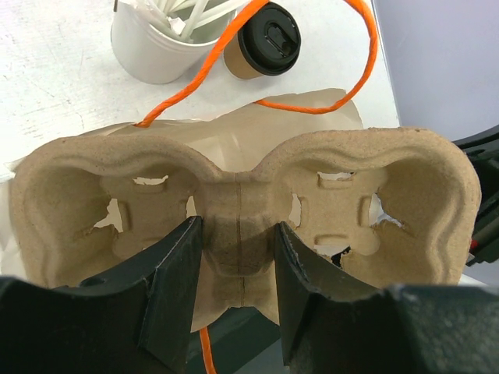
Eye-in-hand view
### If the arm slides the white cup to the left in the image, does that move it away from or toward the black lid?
away from

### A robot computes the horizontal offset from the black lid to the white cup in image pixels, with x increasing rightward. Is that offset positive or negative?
negative

